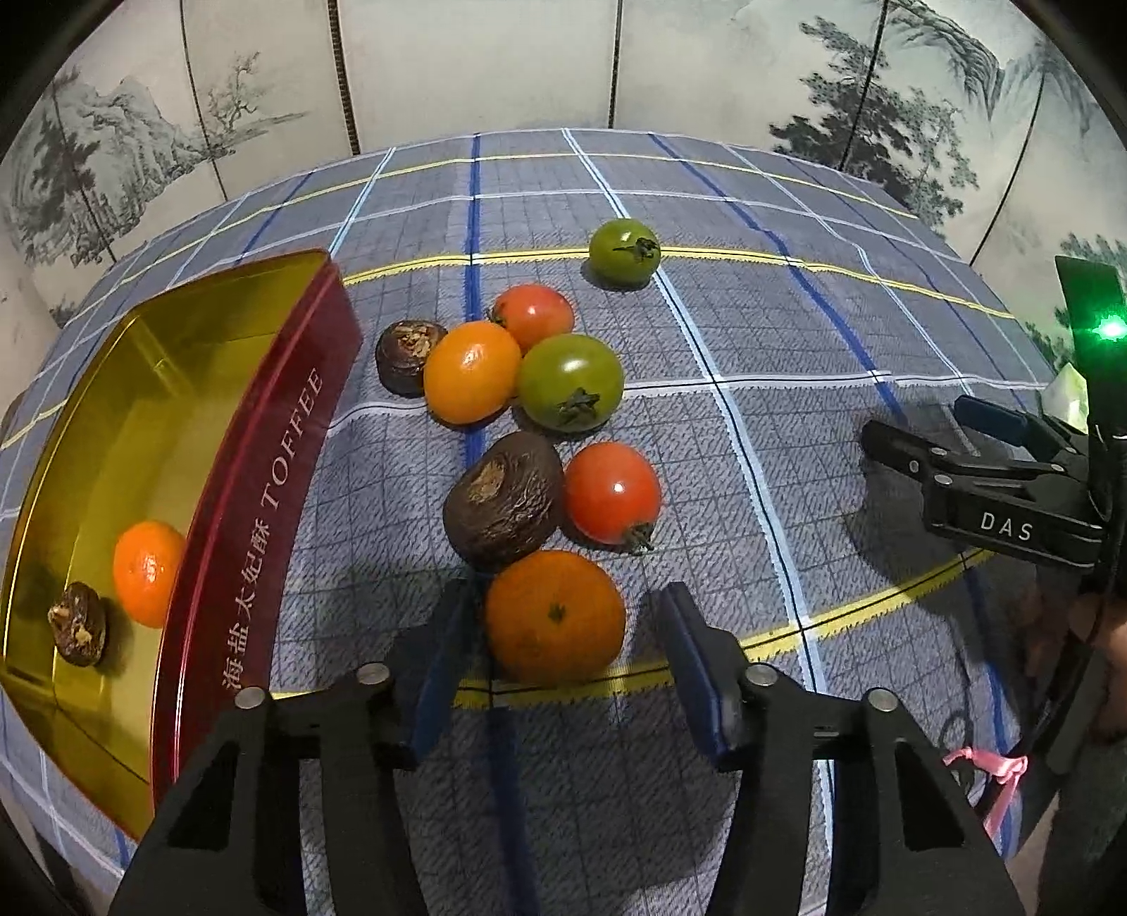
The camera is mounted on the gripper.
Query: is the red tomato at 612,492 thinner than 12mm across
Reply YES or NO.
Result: NO
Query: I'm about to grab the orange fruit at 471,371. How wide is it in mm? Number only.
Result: 38
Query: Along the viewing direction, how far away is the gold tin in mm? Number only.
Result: 116
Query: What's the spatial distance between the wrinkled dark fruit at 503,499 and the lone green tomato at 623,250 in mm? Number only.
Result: 146
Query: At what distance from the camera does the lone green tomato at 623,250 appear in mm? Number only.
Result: 191
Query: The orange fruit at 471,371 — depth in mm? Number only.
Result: 144
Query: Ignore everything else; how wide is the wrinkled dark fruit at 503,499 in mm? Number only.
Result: 41
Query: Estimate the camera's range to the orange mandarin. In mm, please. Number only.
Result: 101
